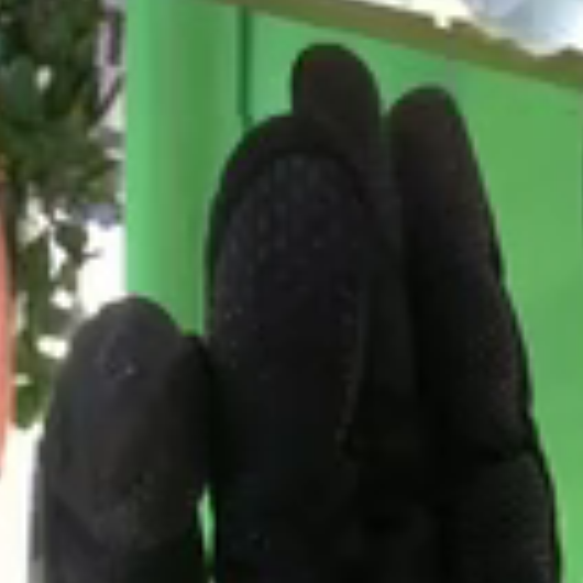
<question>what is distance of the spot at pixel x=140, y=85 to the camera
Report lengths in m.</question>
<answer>About 1.281 meters from the camera.</answer>
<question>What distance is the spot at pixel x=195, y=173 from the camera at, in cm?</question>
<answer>Close to 127.6 centimeters.</answer>
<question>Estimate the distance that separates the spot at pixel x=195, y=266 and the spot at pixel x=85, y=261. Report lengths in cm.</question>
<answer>Approximately 197.8 centimeters.</answer>
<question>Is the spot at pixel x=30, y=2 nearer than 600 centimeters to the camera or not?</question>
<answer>Yes.</answer>
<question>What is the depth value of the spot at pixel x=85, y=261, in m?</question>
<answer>Approximately 3.102 meters.</answer>
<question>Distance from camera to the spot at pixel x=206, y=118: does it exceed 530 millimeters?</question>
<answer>Yes.</answer>
